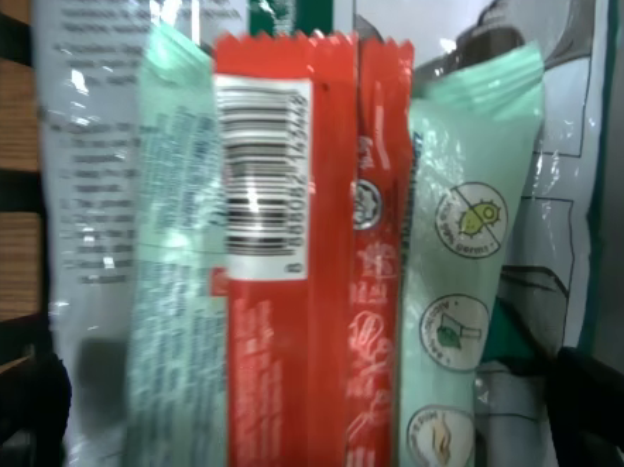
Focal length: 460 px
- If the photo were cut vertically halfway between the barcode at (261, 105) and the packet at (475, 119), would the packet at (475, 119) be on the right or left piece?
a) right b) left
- a)
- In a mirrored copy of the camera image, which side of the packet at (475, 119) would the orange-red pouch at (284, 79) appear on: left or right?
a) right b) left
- a)
